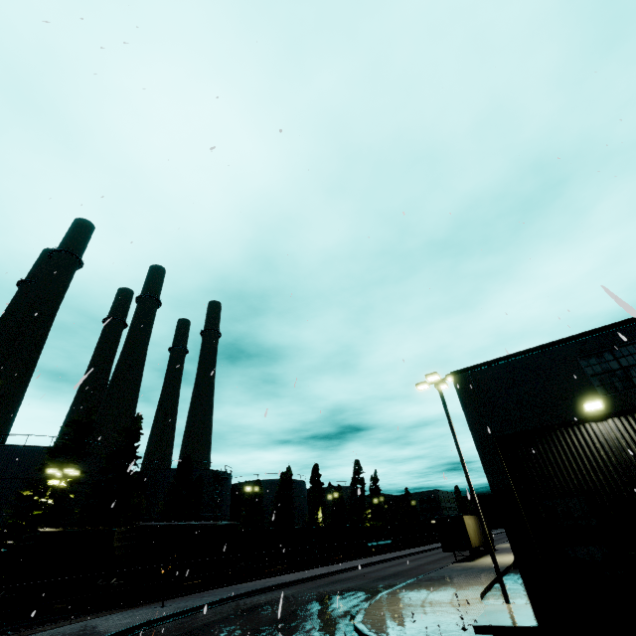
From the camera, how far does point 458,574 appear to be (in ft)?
69.3

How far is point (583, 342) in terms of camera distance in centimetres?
1123

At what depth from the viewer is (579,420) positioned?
10.4 meters

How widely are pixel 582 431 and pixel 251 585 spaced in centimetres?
2874

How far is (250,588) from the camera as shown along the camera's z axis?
81.4 feet

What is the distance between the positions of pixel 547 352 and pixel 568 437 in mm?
2989

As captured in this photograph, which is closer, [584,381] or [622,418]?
[622,418]

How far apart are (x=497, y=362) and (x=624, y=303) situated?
12.5m

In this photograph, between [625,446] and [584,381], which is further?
[584,381]

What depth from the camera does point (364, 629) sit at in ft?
36.5

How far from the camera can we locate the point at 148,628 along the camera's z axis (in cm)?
1620

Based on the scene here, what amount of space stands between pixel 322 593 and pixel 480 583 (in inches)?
399

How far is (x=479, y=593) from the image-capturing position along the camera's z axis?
1494 cm

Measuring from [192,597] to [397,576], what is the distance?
52.0 ft

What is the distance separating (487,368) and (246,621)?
16.9m

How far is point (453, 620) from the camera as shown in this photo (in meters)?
11.2

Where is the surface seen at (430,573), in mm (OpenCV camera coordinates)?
(8147, 18483, 22969)

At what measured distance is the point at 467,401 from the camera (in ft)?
40.3

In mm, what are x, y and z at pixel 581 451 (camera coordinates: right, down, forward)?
(8297, 4203, 10000)

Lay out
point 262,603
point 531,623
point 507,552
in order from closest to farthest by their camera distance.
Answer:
point 531,623
point 262,603
point 507,552

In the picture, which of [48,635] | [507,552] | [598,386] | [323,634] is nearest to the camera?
[598,386]

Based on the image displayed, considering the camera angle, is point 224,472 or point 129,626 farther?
point 224,472

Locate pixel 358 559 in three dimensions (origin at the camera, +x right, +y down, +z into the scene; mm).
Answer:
(5715, 34361, 45156)
